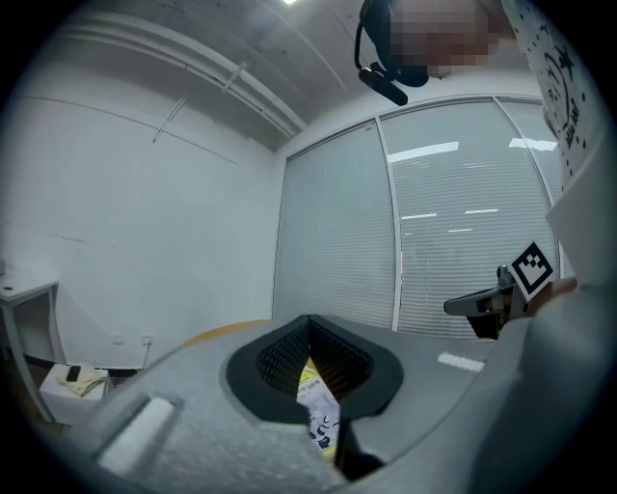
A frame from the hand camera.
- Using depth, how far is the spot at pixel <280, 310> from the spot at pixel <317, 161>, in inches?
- 59.2 in
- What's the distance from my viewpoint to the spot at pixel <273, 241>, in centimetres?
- 148.4 cm
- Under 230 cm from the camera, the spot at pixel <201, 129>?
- yes
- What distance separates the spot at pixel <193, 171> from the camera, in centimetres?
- 107.3 cm
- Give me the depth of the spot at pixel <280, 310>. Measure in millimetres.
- 1304 mm
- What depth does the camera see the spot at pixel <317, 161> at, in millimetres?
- 1337 mm
